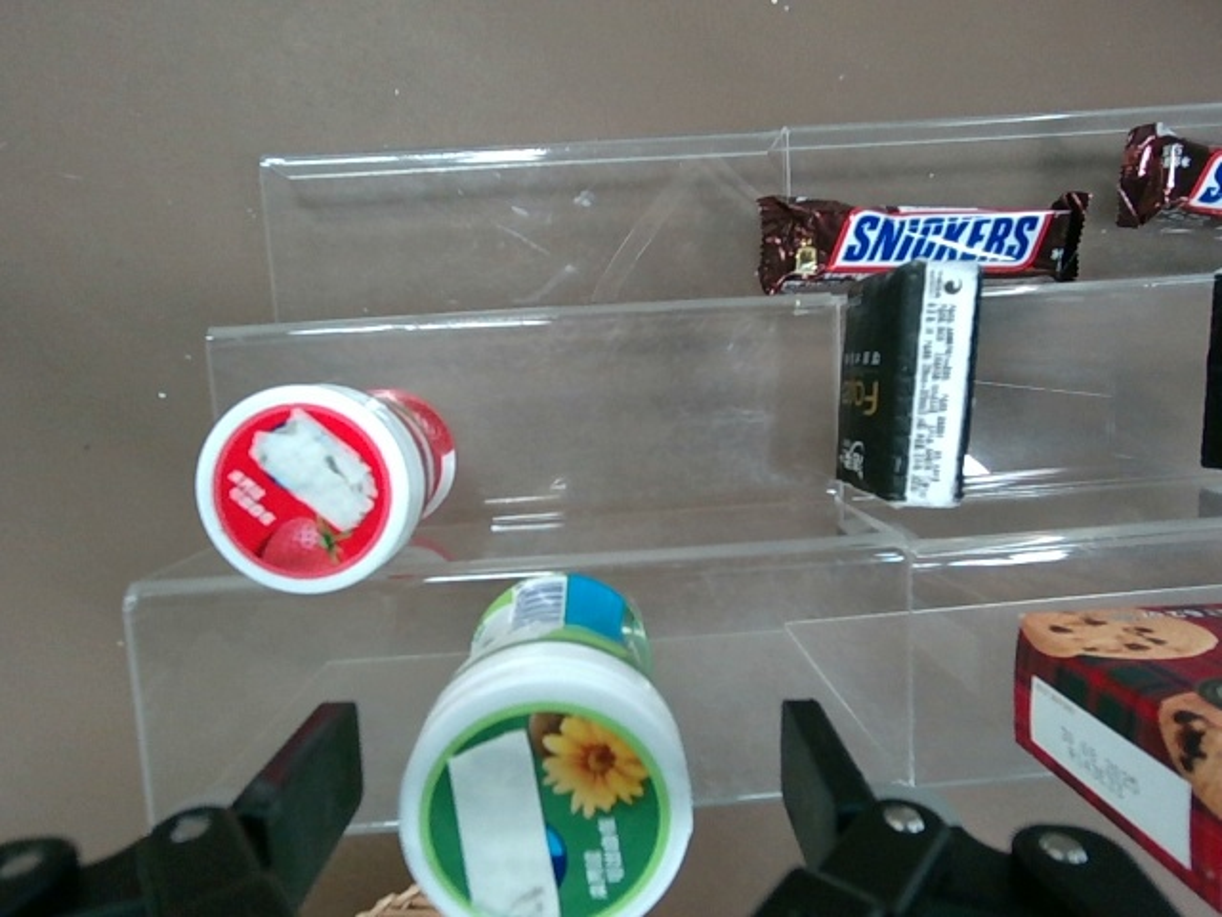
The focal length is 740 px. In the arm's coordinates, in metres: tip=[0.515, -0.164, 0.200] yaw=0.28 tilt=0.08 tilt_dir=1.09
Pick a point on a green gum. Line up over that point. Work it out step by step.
Green gum: pixel (548, 780)
Spot straight below the gripper: (573, 712)
Error right in the picture ≈ -0.004 m
Error up in the picture ≈ -0.002 m
Picture right, in the arm's axes = (cos(yaw), sin(yaw)) = (cos(0.28), sin(0.28)) = (0.961, 0.276)
Picture up, in the arm's axes = (-sin(yaw), cos(yaw)) = (-0.276, 0.961)
Move = error right · picture right + error up · picture up = -0.004 · (0.961, 0.276) + (-0.002) · (-0.276, 0.961) = (-0.003, -0.003) m
Goal = tip + move = (0.515, -0.164) + (-0.003, -0.003) = (0.512, -0.167) m
Length of the move = √((-0.003)² + (-0.003)²) = 0.004 m
Already lined up (within 0.02 m)? 0.004 < 0.02, so yes
